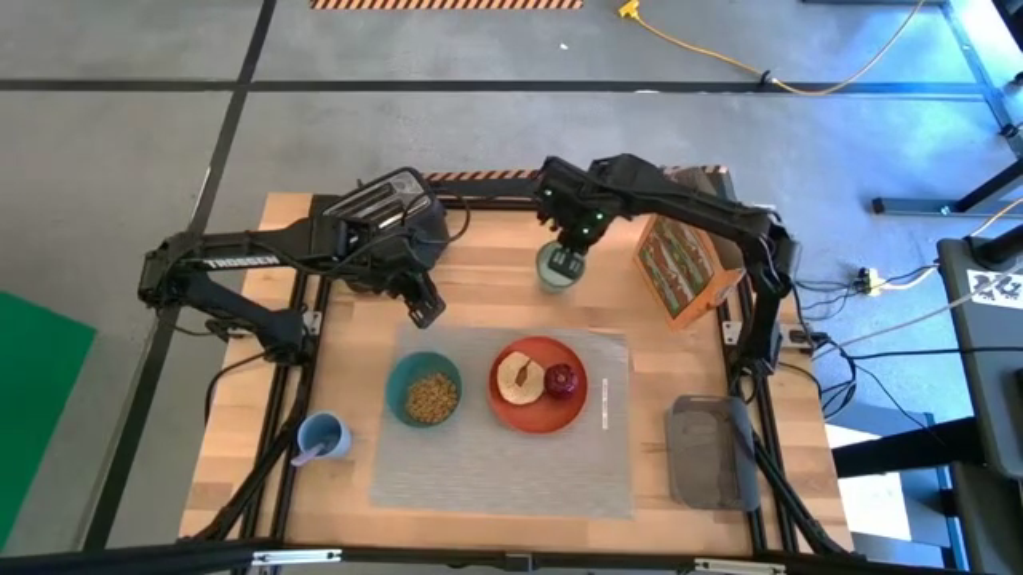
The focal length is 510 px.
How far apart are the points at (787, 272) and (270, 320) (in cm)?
82.7
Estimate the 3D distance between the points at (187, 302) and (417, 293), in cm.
32.2
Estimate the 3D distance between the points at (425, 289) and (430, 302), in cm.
2.3
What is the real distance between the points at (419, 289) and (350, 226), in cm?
16.3
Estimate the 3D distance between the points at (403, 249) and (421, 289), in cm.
13.9
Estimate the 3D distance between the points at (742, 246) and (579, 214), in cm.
24.1
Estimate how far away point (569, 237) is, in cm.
86.3
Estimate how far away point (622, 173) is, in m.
0.69
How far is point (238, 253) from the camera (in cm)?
64.7
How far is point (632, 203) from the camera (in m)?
0.70
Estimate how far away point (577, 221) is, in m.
0.81
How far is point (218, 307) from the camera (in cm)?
77.8
